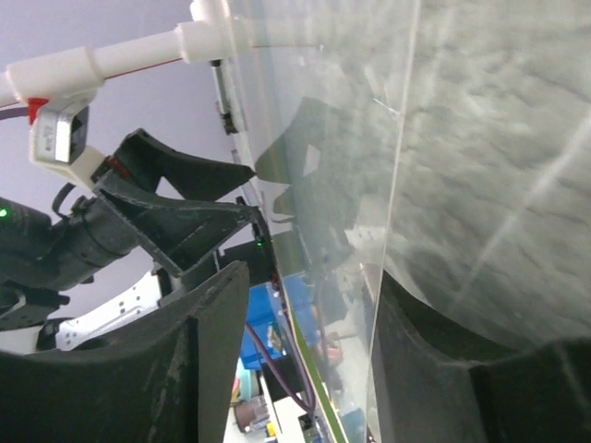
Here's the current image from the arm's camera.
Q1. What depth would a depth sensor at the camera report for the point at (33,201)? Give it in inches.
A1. 28.6 inches

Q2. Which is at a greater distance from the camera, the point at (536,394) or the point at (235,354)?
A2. the point at (235,354)

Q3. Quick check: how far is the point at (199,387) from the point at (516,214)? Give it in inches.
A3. 3.1 inches

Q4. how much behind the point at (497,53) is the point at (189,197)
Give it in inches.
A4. 13.9 inches

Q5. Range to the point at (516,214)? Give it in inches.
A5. 3.3 inches

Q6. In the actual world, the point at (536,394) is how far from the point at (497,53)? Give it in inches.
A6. 2.6 inches

